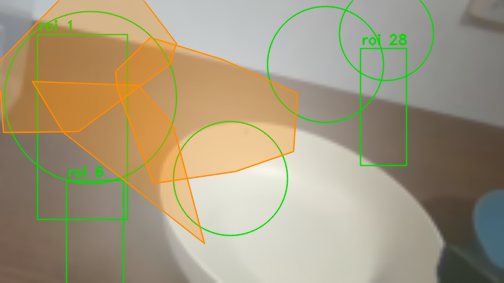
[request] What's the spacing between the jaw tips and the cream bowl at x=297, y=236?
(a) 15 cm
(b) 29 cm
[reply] (b)
